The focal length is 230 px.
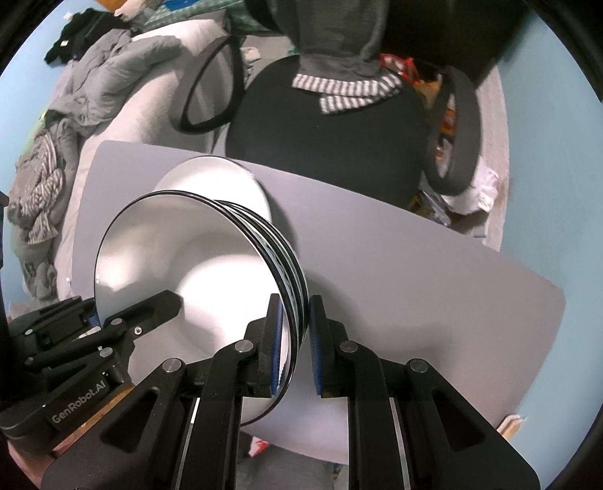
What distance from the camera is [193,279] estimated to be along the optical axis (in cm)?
13.5

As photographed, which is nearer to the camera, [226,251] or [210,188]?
[226,251]

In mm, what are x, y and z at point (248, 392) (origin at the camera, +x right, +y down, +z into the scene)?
(-14, 48, 63)

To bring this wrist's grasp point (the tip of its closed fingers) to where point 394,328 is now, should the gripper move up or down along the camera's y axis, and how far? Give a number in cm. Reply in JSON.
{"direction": "down", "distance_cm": 5.9}

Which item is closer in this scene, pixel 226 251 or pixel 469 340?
pixel 226 251

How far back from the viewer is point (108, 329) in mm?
80

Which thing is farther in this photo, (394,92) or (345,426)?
(394,92)

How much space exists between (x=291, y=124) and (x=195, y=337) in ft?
1.587

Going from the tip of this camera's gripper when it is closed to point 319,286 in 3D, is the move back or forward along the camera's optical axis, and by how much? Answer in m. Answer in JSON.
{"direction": "forward", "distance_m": 0.119}

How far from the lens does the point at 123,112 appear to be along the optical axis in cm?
63.2

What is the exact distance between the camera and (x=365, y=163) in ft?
1.475

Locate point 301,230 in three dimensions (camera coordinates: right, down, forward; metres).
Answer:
(0.011, -0.015, 0.253)

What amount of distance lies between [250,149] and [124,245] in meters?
0.454

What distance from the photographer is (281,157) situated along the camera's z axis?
488 mm

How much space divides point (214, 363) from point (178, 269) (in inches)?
3.22

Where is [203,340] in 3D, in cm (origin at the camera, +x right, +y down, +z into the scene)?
(-5.8, 6.4, 13.7)

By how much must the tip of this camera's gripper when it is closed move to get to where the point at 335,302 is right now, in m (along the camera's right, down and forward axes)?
(0.047, 0.027, 0.117)

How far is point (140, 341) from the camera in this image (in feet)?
0.355

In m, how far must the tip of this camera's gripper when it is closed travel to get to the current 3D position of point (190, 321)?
0.069

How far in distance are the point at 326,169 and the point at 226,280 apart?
1.304 feet

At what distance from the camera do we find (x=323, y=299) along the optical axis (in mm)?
248

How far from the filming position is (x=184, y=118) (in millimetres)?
382

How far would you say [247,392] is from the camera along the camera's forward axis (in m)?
0.062

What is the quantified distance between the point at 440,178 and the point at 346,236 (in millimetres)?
207

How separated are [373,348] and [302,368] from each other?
0.087 m

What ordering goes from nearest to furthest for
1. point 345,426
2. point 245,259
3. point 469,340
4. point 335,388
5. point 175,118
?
1. point 335,388
2. point 245,259
3. point 469,340
4. point 345,426
5. point 175,118

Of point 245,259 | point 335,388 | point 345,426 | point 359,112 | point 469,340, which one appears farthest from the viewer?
point 359,112
